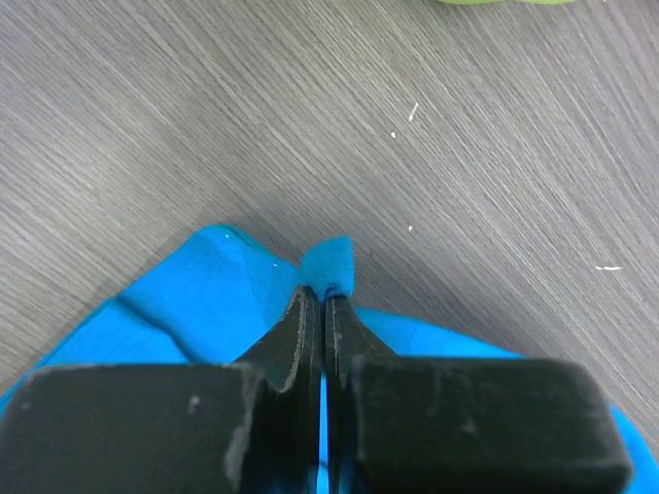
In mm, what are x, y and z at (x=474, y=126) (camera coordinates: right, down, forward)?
(86, -74, 241)

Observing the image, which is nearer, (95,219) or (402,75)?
(95,219)

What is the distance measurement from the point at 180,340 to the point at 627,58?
326mm

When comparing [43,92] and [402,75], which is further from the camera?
[402,75]

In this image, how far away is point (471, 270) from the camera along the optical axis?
259 mm

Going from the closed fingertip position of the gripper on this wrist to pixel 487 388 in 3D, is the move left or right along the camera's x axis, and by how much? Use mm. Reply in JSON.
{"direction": "right", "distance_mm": 16}

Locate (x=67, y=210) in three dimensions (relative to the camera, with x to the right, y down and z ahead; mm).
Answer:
(-129, -19, 197)

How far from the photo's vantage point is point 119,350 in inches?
8.22

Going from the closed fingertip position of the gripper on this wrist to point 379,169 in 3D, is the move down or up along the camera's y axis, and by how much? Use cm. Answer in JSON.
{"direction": "up", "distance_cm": 6.4}

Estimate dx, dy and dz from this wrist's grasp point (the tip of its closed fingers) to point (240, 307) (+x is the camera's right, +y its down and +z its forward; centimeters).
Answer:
(-4.6, 1.4, 7.3)

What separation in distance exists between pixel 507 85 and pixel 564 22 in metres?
0.054

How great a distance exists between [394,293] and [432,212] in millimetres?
55

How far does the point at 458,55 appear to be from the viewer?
231 mm

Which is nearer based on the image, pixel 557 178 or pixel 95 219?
pixel 95 219

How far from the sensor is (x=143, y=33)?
0.625 feet

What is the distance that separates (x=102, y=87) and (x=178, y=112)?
0.116 feet

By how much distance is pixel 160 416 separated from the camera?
0.032m

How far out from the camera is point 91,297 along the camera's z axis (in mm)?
207

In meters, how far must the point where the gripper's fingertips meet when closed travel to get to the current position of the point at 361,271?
0.094

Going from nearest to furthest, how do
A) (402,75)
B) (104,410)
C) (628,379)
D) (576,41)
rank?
(104,410)
(402,75)
(576,41)
(628,379)

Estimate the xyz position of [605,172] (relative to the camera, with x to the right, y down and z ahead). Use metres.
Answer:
(0.187, -0.052, 0.271)

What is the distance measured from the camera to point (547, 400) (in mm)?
33

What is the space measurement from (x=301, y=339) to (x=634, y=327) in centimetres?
32.0

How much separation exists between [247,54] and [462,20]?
12.4cm

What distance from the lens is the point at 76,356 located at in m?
0.204

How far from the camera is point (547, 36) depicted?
0.242m

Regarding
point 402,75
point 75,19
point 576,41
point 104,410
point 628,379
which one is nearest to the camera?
point 104,410
